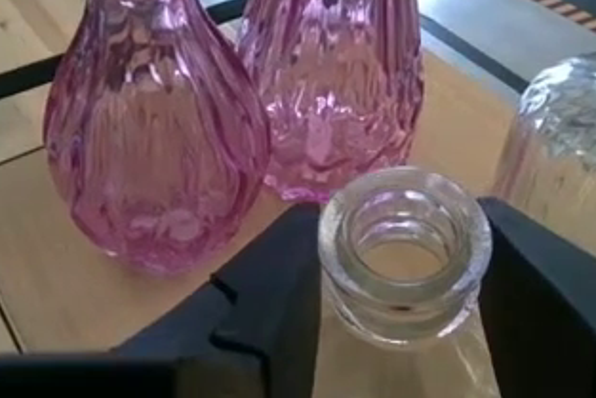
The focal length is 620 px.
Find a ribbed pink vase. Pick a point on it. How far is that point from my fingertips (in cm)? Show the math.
Where the fingertips would meet: at (401, 224), depth ≈ 10.9 cm
Ribbed pink vase: at (158, 139), depth ≈ 15.4 cm
Ahead = object depth − fingertip depth = 15.4 − 10.9 = 4.5 cm
Right of the fingertips ≈ -5.6 cm
Down from the fingertips ≈ -1.3 cm
Straight-line distance = √(ahead² + right² + down²) = √(4.5² + (-5.6)² + (-1.3)²) = 7.3 cm
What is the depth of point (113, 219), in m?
0.159
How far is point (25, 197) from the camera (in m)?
0.201
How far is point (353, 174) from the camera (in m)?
0.208
